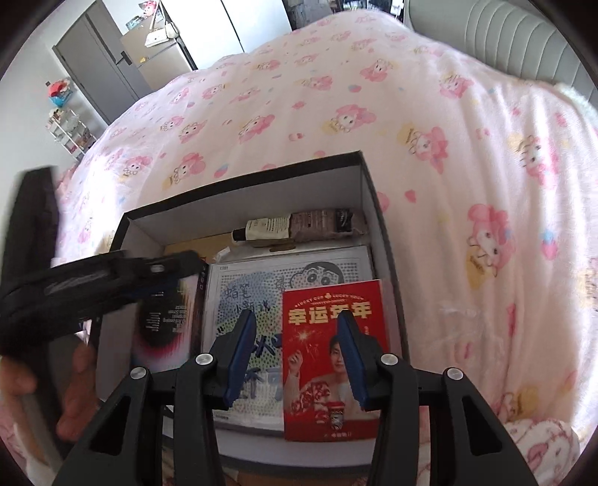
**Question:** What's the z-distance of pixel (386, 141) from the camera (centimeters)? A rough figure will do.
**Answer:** About 29cm.

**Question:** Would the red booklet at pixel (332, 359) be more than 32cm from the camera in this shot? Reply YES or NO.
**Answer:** NO.

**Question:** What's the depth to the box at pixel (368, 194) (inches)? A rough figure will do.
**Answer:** About 7in.

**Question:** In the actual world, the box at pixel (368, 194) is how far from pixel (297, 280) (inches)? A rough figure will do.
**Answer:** About 4in.

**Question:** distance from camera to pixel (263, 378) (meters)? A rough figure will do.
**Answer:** About 0.18m.

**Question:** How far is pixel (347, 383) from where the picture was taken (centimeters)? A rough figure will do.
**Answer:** About 16cm.

